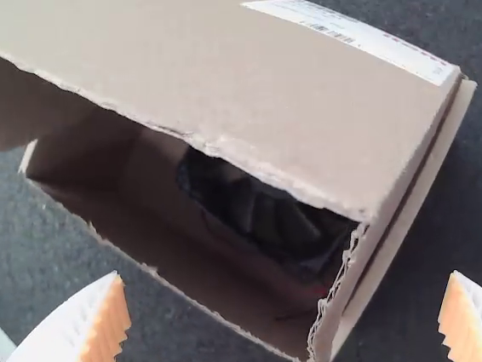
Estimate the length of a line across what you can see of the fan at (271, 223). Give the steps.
Physical size ≈ 8.8 cm
Endpoints: (177, 179), (334, 253)
Size in pixels = √((334 − 177)² + (253 − 179)²) = 174 px
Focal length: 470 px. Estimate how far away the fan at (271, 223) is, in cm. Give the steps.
Depth = focal length × physical size / size in pixels = 470 × 8.8 / 174 = 23.8 cm
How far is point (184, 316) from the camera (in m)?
0.273
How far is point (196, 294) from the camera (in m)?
0.182
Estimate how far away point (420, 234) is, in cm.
24.4
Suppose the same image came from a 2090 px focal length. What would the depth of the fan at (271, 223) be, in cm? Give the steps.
Depth = focal length × physical size / size in pixels = 2090 × 8.8 / 174 = 105.7 cm
